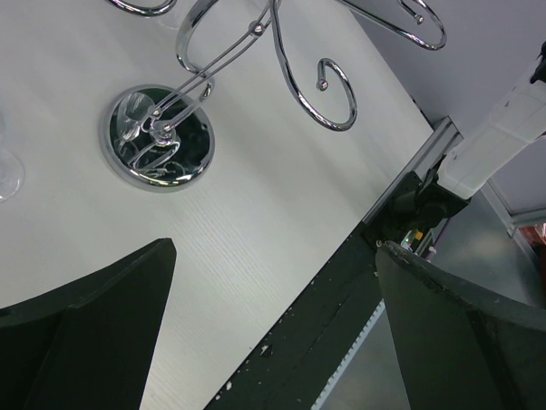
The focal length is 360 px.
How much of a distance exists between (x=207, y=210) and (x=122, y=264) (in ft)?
1.219

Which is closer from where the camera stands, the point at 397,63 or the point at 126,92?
the point at 126,92

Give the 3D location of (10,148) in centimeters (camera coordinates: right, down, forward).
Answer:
(-29.3, -6.3, 39.0)

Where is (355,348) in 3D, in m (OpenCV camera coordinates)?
(0.125, 0.220, 0.540)

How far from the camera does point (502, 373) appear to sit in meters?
0.067

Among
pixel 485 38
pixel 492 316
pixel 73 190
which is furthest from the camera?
pixel 485 38

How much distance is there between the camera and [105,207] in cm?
42.2

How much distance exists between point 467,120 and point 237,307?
0.666 meters

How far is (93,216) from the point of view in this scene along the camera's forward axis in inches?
16.29

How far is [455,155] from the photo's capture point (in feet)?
1.559

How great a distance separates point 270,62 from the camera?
23.61 inches

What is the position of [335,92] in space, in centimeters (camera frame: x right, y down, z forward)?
(11.5, -21.0, 65.8)

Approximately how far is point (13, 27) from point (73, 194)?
0.217 meters

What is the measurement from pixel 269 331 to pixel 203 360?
0.317ft

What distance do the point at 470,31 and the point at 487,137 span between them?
14.90 inches

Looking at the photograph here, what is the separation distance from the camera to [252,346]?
46.7 cm

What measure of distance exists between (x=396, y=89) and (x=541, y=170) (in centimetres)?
34.7

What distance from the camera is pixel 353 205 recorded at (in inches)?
24.04

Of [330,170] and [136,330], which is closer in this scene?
[136,330]

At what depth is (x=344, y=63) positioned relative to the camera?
0.687 metres

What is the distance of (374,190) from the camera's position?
64.4 cm

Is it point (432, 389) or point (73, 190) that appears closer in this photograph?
point (432, 389)

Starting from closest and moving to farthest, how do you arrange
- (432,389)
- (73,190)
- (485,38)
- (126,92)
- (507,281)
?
(432,389) → (73,190) → (126,92) → (485,38) → (507,281)
